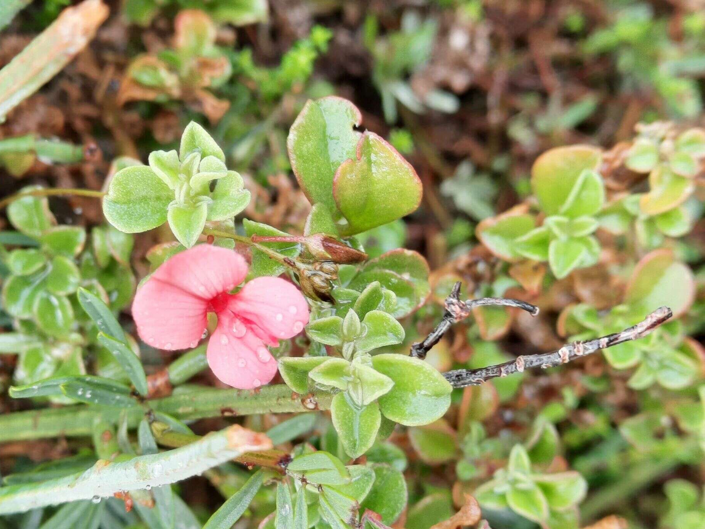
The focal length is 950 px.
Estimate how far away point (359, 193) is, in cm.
10.7
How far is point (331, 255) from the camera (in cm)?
10.4
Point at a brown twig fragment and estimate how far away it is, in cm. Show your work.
Position in the image: (557, 355)
Opposite edges: (448, 381), (670, 317)
Size in the image = √((670 - 448)² + (381 - 317)²) = 231 px
Physical size ≈ 2.5 cm
Depth = focal length × physical size / size in the image = 950 × 2.5 / 231 = 10.3 cm
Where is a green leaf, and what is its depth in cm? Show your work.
Position in the image: (322, 145)
Opposite edges: (312, 232), (333, 97)
Size in the image = √((333 - 312)² + (232 - 97)²) = 137 px
Physical size ≈ 1.6 cm
Depth = focal length × physical size / size in the image = 950 × 1.6 / 137 = 11.1 cm
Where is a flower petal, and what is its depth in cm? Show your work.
Position in the image: (184, 295)
Opposite edges: (141, 338), (229, 250)
Size in the image = √((229 - 141)² + (338 - 250)²) = 124 px
Physical size ≈ 1.2 cm
Depth = focal length × physical size / size in the image = 950 × 1.2 / 124 = 9.2 cm
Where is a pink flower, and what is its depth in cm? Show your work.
Position in the image: (235, 313)
Opposite edges: (141, 286), (293, 335)
Size in the image = √((293 - 141)² + (335 - 286)²) = 160 px
Physical size ≈ 1.6 cm
Depth = focal length × physical size / size in the image = 950 × 1.6 / 160 = 9.5 cm
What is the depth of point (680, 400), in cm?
14.1
